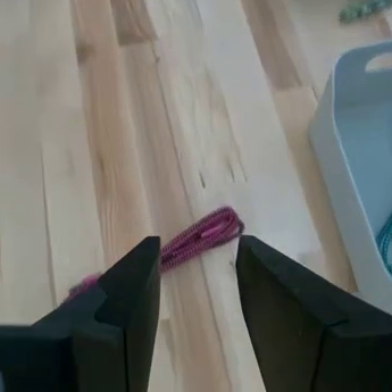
the bin at (342, 154) fingertip range: 7.8 inches.
